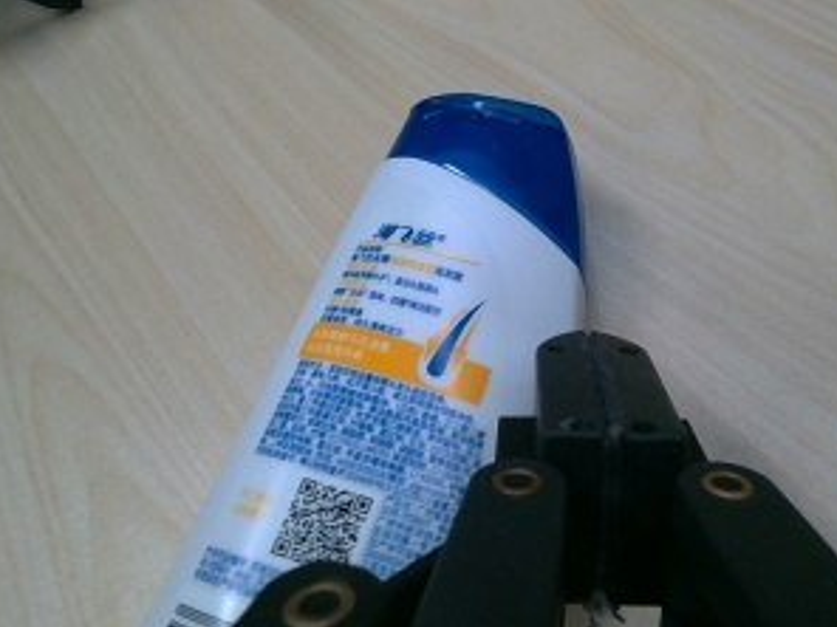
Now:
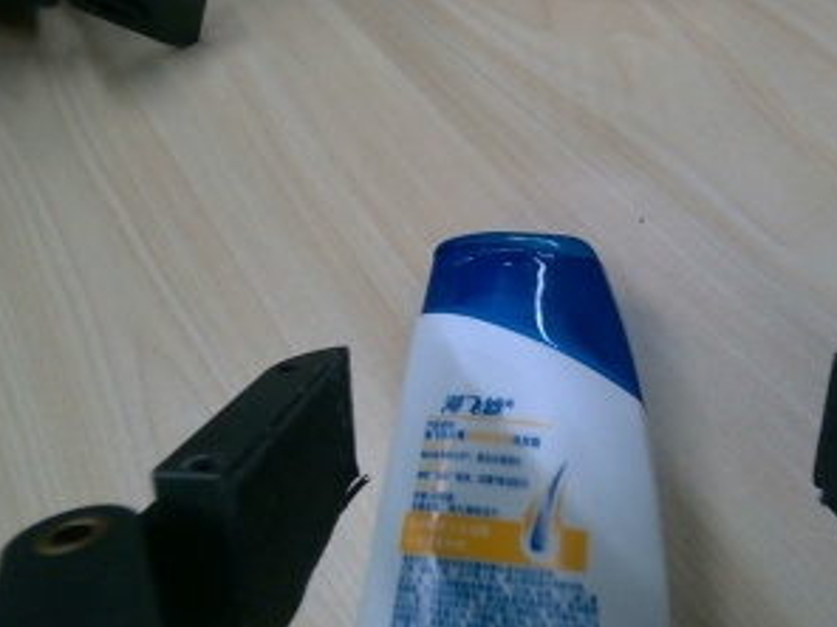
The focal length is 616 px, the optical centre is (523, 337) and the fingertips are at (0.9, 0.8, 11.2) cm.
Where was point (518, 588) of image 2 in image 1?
[405, 406]
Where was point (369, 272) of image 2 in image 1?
[237, 189]
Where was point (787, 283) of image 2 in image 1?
[634, 161]
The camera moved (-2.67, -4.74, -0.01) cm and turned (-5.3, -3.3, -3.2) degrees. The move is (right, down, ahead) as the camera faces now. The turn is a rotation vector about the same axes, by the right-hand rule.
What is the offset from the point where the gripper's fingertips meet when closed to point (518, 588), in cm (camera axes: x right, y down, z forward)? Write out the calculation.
In image 1: (405, 406)
Lens distortion: small
Without the rotation = (405, 406) rotated by (5.3, 3.3, 3.2) degrees = (440, 343)
Shift in y = 343 - 588 = -245 px
Pixels from centre = 343 - 337 = 6 px
Depth = (focal length × move down - pixels from centre × move ahead) / shift = (616 × (-4.74) - 6 × (-0.01)) / (-245) = (-2919.84 - (-0.06)) / (-245) = -2919.78 / (-245) = 11.9 cm
Right of the camera = (x - centre x) × depth / focal length = (518 - 523) × 11.9 / 616 = -0.1 cm
Down from the camera = (y - centre y) × depth / focal length = (588 - 337) × 11.9 / 616 = 4.8 cm
From the fingertips = (right, down, depth) - fingertips = (-0.1, 4.8, 11.9) - (0.9, 0.8, 11.2) = (-1.0, 4.0, 0.7) cm
Would the fingertips close on that exact spot? no
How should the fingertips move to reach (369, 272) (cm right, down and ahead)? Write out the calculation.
In image 1: (237, 189)
Lens distortion: small
Without the rotation = (237, 189) rotated by (5.3, 3.3, 3.2) degrees = (282, 117)
Shift in y = 117 - 272 = -155 px
Pixels from centre = 117 - 337 = -220 px
Depth = (focal length × move down - pixels from centre × move ahead) / shift = (616 × (-4.74) - (-220) × (-0.01)) / (-155) = (-2919.84 - 2.2) / (-155) = -2922.04 / (-155) = 18.9 cm
Right of the camera = (x - centre x) × depth / focal length = (369 - 523) × 18.9 / 616 = -4.7 cm
Down from the camera = (y - centre y) × depth / focal length = (272 - 337) × 18.9 / 616 = -2.0 cm
From the fingertips = (right, down, depth) - fingertips = (-4.7, -2.0, 18.9) - (0.9, 0.8, 11.2) = (-5.6, -2.8, 7.7) cm
Would the fingertips close on that exact spot? no
